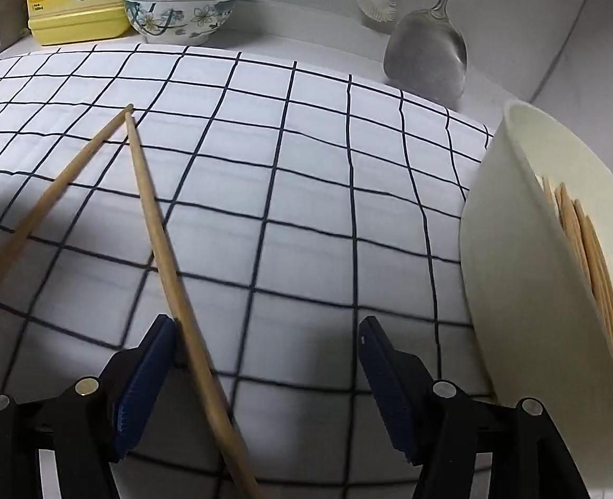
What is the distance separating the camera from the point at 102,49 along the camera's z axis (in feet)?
0.685

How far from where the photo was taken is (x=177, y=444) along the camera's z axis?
3.66 inches

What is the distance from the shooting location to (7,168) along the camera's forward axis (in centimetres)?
13.1

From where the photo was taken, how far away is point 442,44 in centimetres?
25.7

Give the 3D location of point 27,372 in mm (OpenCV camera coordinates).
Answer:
(-108, 50, 85)

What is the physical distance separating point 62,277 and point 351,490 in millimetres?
150

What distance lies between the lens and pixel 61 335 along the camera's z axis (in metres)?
0.100

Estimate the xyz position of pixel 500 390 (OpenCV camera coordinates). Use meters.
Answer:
(0.096, 0.067, 0.126)

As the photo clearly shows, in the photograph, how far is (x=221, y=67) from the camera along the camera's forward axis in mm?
222

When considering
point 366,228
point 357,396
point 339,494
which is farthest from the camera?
point 366,228

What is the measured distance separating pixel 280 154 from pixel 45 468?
7.88 inches

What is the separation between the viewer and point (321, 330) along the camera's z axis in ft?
0.442

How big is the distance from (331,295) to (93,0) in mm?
361

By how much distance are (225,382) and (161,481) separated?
0.046m

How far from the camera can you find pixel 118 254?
5.01 inches

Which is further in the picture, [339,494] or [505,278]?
[505,278]

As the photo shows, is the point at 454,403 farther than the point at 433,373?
No

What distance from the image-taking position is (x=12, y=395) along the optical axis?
0.078m

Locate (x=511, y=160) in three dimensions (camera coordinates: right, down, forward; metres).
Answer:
(0.095, -0.039, 0.123)

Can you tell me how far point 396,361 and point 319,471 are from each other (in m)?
0.055

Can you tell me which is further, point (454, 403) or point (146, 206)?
point (146, 206)

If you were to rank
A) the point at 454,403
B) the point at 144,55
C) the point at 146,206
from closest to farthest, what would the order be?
the point at 454,403 → the point at 146,206 → the point at 144,55

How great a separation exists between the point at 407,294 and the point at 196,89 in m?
0.199
